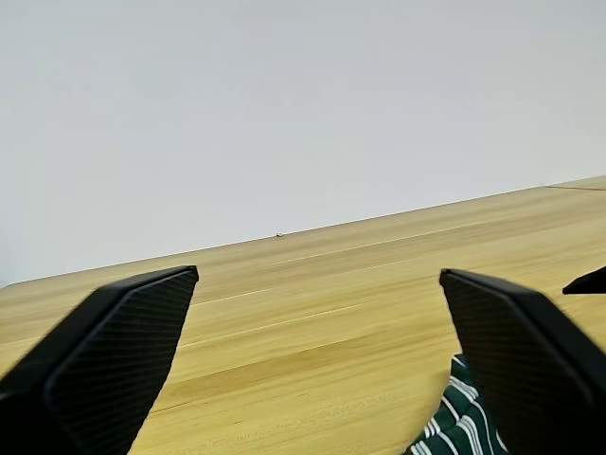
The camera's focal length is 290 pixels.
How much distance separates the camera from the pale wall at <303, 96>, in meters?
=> 0.695 m
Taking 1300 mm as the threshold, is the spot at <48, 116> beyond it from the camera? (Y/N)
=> N
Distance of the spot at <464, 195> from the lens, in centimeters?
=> 88.4 cm
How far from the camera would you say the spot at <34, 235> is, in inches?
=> 26.6 in
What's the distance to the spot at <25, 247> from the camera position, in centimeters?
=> 67.8 cm
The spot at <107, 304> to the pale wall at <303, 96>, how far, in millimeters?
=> 739 mm
